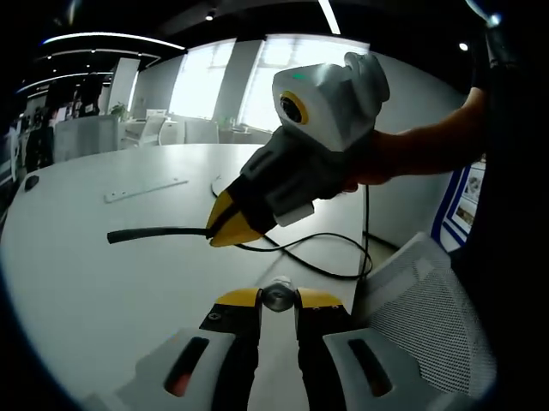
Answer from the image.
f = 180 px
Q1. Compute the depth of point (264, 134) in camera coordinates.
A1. approx. 268.3 cm

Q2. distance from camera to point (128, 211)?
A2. approx. 32.2 cm

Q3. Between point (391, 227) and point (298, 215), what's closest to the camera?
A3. point (298, 215)

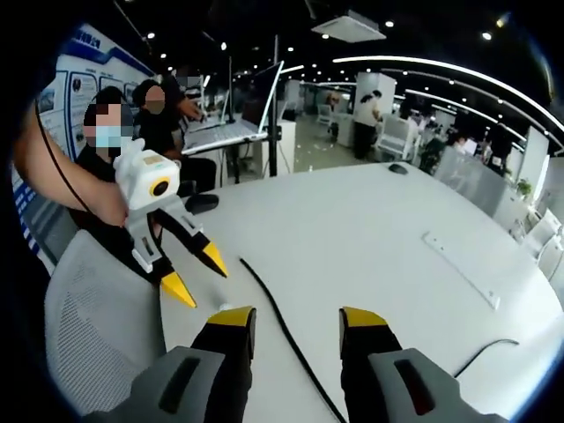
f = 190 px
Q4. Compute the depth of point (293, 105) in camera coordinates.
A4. approx. 442.5 cm

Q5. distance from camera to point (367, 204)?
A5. approx. 50.5 cm

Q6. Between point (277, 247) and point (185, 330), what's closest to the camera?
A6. point (185, 330)

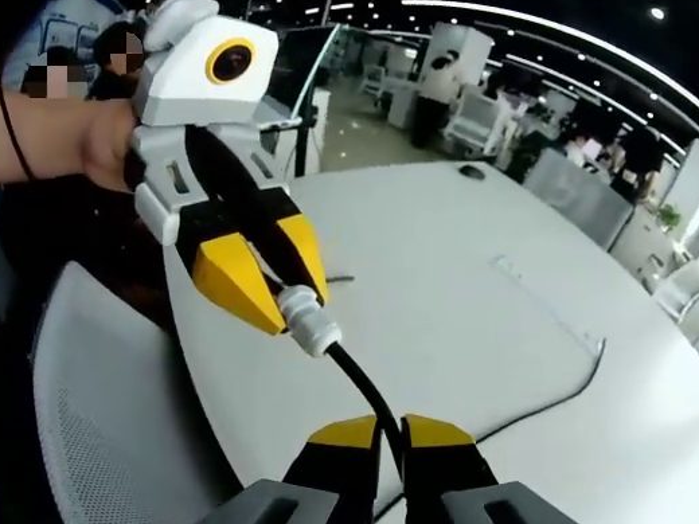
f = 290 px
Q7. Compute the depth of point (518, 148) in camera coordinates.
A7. approx. 216.7 cm

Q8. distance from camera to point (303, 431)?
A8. approx. 26.6 cm

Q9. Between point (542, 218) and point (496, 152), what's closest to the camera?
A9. point (542, 218)

